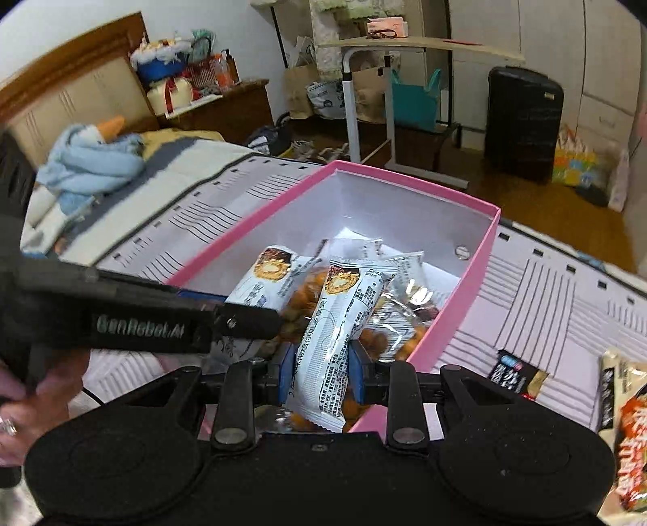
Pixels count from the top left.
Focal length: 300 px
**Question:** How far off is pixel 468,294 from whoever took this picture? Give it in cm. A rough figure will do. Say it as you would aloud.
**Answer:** Twenty-four centimetres.

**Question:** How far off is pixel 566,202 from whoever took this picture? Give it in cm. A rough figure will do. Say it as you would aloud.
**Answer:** One hundred centimetres.

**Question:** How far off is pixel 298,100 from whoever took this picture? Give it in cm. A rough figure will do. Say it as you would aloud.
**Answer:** One hundred fifty-one centimetres.

